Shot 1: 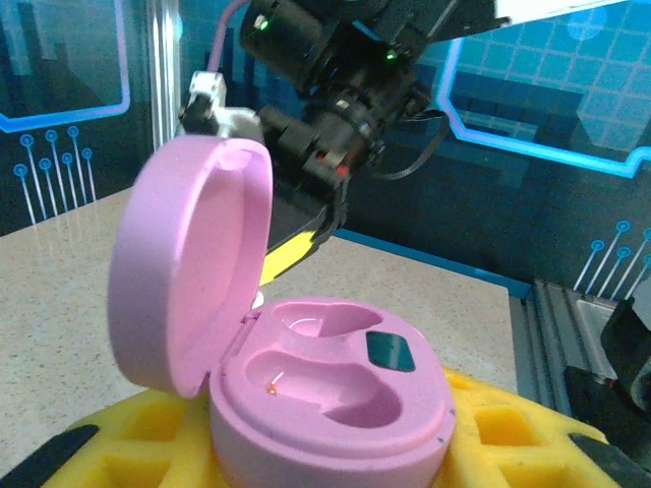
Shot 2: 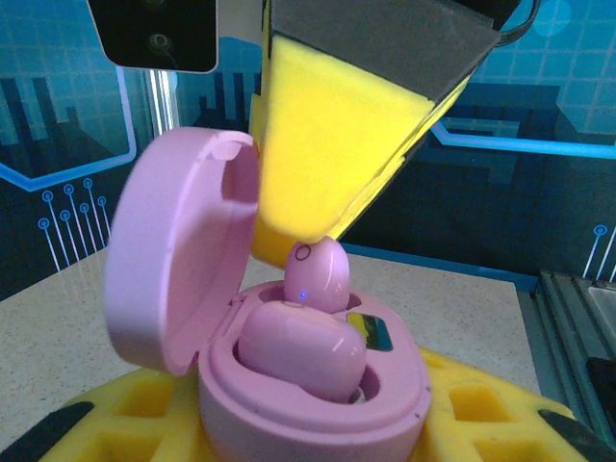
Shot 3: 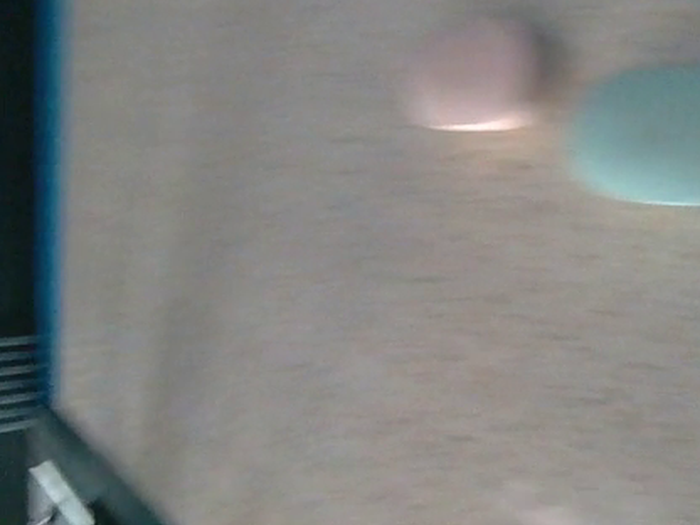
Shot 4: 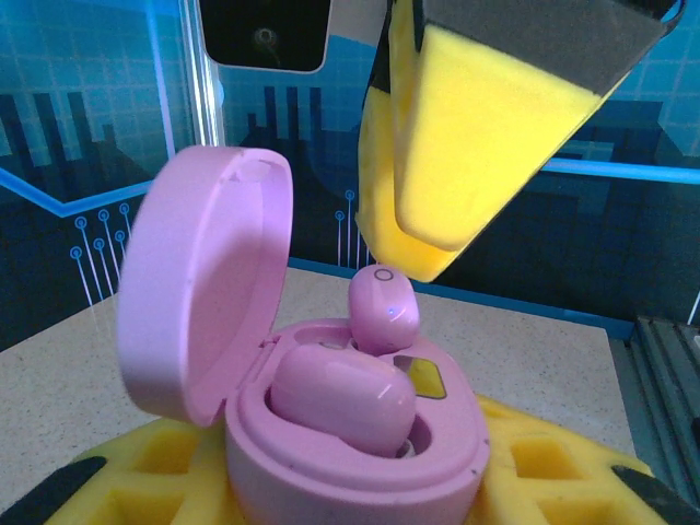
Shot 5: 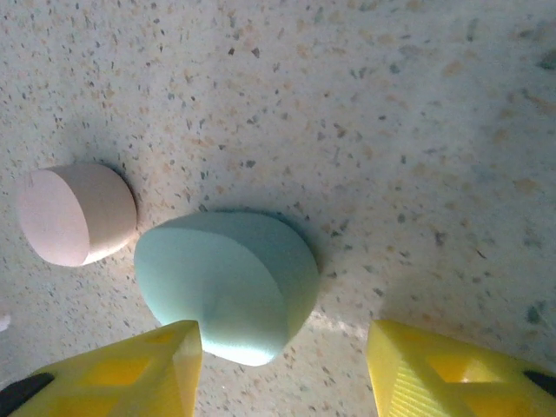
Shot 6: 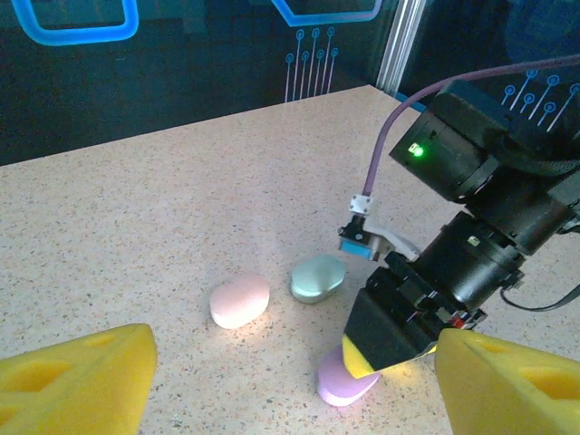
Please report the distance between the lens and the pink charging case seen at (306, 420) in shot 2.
55 millimeters
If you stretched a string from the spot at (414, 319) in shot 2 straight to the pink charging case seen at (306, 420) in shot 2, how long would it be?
485 millimeters
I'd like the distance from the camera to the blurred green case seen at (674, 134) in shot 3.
199 millimeters
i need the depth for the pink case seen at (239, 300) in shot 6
326 millimeters
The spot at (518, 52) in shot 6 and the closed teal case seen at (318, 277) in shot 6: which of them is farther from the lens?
The spot at (518, 52) in shot 6
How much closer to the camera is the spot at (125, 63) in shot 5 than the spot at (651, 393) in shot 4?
352 millimeters
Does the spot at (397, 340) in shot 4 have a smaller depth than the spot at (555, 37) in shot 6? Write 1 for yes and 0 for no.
1
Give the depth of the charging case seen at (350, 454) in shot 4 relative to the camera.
60 millimeters
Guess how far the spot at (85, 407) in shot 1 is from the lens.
345 millimeters
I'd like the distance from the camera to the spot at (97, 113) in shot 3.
621 millimeters
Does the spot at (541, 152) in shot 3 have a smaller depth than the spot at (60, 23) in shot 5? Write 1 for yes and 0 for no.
0
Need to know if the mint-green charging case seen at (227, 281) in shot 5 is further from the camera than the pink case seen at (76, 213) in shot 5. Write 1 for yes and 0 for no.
0
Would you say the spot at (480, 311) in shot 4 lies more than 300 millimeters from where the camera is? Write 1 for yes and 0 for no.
1
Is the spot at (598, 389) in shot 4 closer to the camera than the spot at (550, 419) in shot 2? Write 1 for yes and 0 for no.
0
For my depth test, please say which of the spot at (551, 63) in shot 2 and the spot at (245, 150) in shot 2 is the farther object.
The spot at (551, 63) in shot 2
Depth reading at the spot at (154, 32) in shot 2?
133 millimeters
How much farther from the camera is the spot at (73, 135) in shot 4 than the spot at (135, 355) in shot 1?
507 millimeters
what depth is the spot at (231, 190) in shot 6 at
479 millimeters
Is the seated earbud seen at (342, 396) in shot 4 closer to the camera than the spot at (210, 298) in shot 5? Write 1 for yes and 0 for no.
1
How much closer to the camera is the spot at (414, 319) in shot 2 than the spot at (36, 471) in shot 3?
303 millimeters
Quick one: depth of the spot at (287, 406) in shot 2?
57 millimeters
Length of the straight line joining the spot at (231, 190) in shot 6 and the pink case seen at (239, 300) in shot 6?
193 millimeters
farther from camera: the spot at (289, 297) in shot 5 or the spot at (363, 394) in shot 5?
The spot at (363, 394) in shot 5
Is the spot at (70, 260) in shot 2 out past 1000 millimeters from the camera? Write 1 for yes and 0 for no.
0
